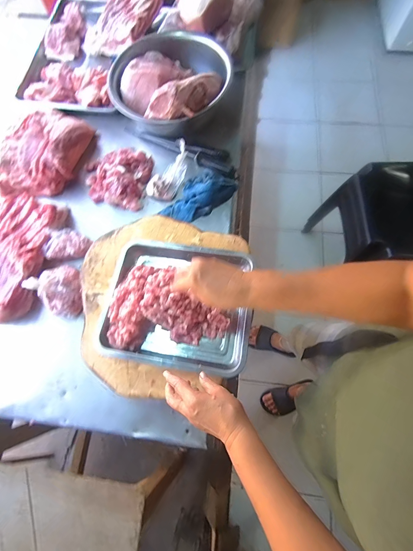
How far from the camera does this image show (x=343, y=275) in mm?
358

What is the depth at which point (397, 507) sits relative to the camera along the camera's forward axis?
8.04 inches

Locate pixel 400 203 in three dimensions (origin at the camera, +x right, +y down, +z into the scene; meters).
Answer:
(0.670, -0.248, 0.904)

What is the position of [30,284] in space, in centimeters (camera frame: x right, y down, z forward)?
(-41.5, 2.0, 64.4)

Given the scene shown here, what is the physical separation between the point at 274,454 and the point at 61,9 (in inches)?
78.49

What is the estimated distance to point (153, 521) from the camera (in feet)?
3.605

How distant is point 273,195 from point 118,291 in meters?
1.189

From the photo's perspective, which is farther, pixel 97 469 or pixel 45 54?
pixel 97 469

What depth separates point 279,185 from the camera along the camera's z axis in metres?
1.507

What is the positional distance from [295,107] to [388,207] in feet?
3.978

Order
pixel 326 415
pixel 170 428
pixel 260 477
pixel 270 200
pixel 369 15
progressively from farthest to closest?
1. pixel 369 15
2. pixel 270 200
3. pixel 170 428
4. pixel 326 415
5. pixel 260 477

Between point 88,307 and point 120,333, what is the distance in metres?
0.126

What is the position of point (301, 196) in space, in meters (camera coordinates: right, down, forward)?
(0.534, -0.445, 1.485)

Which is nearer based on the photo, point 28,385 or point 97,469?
point 28,385

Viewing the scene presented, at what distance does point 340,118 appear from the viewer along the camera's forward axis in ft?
5.602

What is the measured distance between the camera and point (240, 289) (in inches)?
15.28

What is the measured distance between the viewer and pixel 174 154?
848 millimetres

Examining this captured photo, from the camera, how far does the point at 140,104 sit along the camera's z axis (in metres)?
0.794

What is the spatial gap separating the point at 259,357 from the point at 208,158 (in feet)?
2.957

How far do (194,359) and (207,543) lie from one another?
0.825 metres

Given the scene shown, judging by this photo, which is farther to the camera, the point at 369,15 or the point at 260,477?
the point at 369,15

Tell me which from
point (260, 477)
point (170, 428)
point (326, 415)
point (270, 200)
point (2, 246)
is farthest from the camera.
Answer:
point (270, 200)

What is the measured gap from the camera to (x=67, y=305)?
68.4 centimetres
